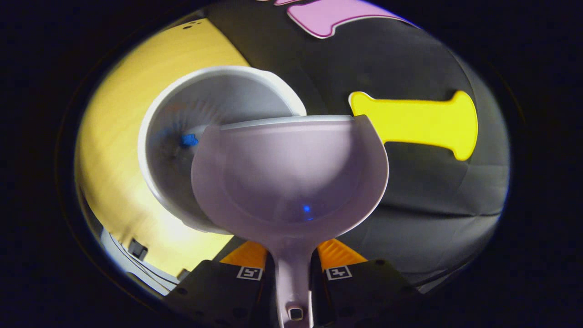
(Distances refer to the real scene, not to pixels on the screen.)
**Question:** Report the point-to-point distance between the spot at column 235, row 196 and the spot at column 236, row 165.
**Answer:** 0.038 metres

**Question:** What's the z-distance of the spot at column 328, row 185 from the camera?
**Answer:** 0.147 metres

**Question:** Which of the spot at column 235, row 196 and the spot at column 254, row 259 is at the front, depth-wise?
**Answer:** the spot at column 254, row 259

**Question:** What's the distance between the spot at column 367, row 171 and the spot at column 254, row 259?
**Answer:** 0.138 metres

